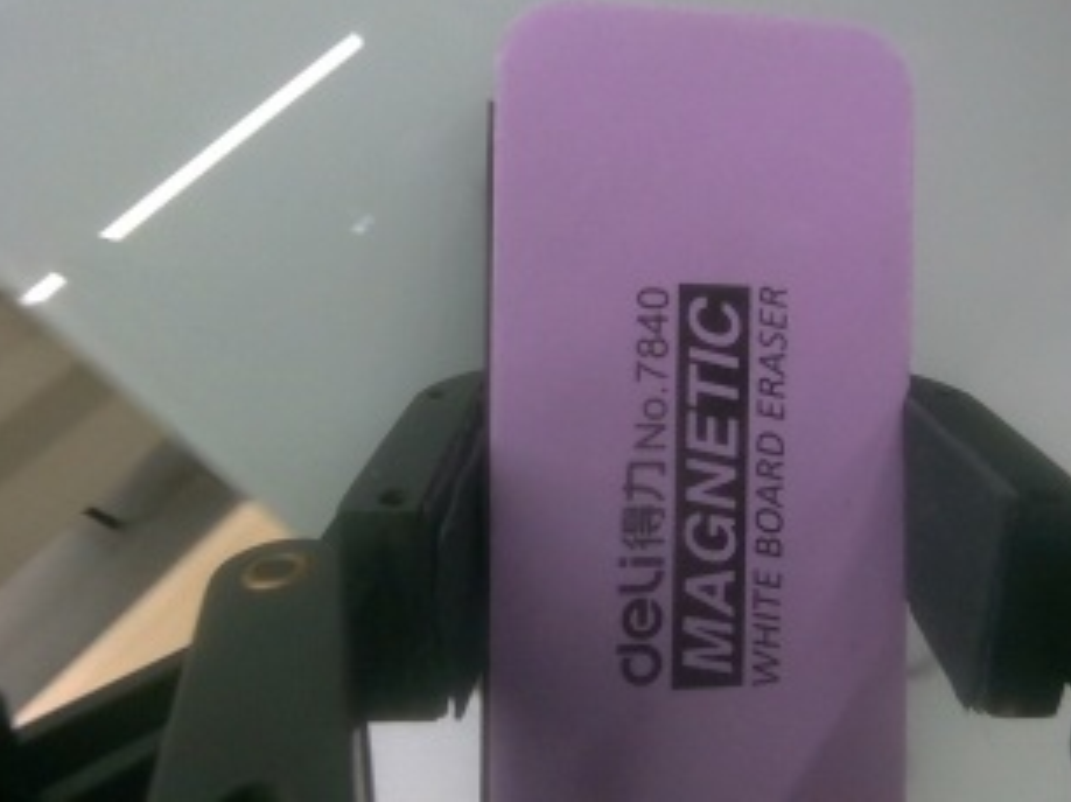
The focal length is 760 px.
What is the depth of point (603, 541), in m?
0.08
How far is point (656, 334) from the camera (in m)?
0.08
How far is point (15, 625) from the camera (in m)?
1.52
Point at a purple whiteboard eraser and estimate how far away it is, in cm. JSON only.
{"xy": [701, 313], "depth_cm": 8.1}
